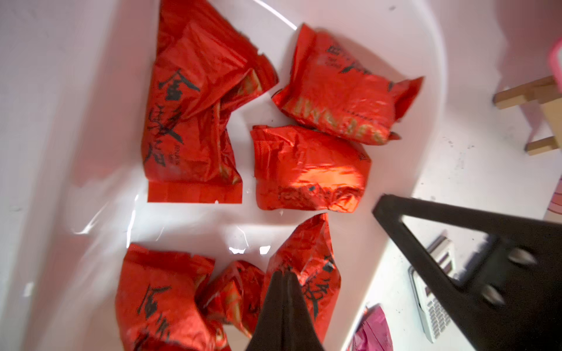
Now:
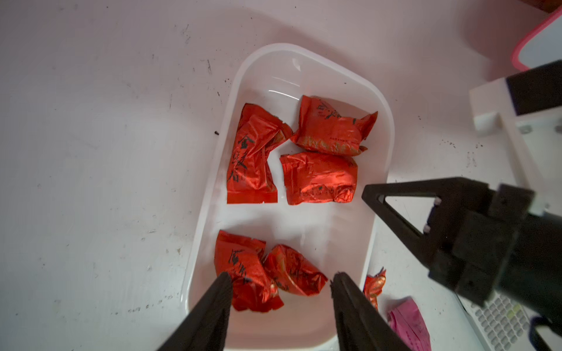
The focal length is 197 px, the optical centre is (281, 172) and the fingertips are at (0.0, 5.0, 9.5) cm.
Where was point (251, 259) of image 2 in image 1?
[182, 306]
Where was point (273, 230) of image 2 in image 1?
[228, 240]
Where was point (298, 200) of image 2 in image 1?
[275, 203]
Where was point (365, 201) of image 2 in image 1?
[378, 219]
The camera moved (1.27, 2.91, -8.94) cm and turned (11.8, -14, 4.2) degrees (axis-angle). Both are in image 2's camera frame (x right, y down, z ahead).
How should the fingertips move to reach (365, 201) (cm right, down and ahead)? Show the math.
In image 1: (378, 219)
Lens distortion: small
With the camera's turn undone = (378, 219) rotated by (-11.8, 14, -4.2) degrees = (466, 267)
Disparity in x = 466 - 365 = 101 px
Pixels from centre = 466 - 281 = 185 px
Depth = (focal length * move right - pixels from centre * move ahead) / disparity = (197 * 1.27 - 185 * (-8.94)) / 101 = (250.19 - (-1653.9)) / 101 = 1904.09 / 101 = 18.9 cm
Right of the camera ~ 8.0 cm
Down from the camera ~ 2.6 cm
Offset = (right, down, depth) - fingertips = (8.0, 2.6, 18.9) - (0.0, 5.0, 9.5) = (8.0, -2.4, 9.4) cm
Between the fingers? no
